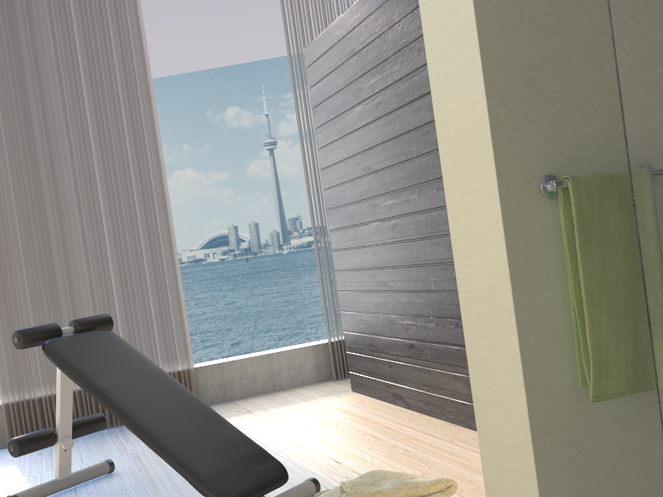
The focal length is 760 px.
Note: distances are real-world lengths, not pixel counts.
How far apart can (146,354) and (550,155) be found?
12.3 ft

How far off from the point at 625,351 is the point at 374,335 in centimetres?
292

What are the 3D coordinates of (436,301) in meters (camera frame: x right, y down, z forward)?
(0.49, 0.25, 3.54)

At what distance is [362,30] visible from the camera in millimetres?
3912

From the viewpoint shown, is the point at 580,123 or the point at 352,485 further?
the point at 352,485

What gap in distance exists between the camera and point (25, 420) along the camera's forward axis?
451 cm

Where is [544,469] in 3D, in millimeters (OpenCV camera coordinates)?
(403, 418, 1412)

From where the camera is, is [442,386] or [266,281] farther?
[266,281]

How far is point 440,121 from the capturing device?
1573 millimetres

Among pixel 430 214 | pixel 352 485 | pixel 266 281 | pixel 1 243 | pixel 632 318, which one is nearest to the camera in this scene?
pixel 632 318

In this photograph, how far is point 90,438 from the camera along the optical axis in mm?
4466

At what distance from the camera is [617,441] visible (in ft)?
4.84

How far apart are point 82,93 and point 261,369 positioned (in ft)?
6.80

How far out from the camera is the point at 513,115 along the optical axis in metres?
1.43

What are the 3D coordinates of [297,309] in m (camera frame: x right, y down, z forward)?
(-1.54, 2.77, 34.64)

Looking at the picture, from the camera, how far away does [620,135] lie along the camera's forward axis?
1515 mm

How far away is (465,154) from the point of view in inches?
58.9

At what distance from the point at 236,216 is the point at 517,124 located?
3390cm

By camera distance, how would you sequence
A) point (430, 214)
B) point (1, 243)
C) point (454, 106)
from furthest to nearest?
point (1, 243)
point (430, 214)
point (454, 106)

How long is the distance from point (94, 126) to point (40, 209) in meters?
0.59

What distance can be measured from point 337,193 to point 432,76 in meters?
2.96

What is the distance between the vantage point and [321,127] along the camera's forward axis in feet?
15.2
